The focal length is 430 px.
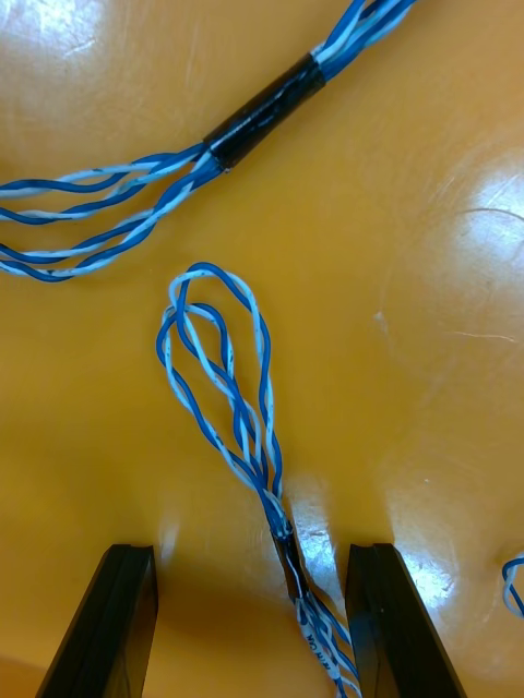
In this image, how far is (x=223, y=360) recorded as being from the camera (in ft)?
0.269

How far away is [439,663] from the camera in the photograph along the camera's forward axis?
0.070 meters

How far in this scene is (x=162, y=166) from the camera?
0.219ft

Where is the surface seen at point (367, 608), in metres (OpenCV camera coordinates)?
(0.022, 0.051, 0.083)

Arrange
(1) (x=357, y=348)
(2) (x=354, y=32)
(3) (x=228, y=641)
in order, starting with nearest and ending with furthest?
(2) (x=354, y=32) < (1) (x=357, y=348) < (3) (x=228, y=641)

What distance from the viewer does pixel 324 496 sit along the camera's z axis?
0.306 ft

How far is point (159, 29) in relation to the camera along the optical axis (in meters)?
0.064

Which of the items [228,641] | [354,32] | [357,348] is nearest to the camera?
[354,32]

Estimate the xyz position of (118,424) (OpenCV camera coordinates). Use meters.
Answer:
(-0.028, 0.016, 0.088)

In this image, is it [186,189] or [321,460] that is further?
[321,460]

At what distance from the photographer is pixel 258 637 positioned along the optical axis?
0.362 ft

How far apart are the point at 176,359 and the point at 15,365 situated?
3.2cm

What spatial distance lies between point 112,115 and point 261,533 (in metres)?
0.088

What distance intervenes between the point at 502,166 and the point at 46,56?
0.244 feet

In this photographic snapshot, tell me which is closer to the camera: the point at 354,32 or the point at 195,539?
the point at 354,32

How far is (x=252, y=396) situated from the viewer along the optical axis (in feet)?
0.277

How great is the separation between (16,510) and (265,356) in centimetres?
6.9

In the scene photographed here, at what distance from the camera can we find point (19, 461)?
3.64 inches

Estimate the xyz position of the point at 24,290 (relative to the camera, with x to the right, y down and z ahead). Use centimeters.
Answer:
(-4.2, -1.1, 7.9)

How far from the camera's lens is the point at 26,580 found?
0.105m

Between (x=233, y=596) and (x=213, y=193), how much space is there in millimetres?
93

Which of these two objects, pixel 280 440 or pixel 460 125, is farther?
pixel 280 440

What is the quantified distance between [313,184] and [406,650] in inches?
3.16
